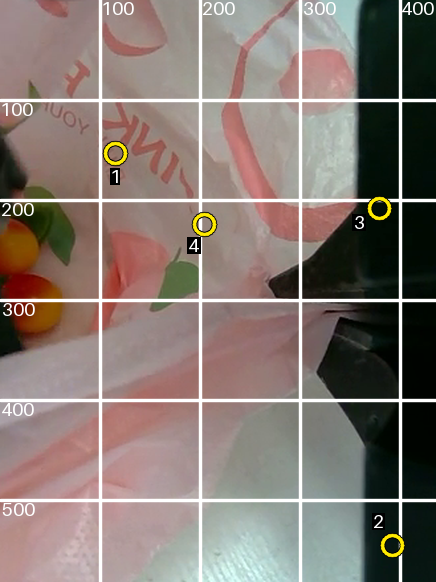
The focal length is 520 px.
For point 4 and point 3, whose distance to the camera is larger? point 4
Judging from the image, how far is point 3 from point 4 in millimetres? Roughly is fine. 189 millimetres
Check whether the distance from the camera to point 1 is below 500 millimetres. yes
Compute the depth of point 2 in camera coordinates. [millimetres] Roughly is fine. 33 millimetres
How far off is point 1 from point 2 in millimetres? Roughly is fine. 225 millimetres
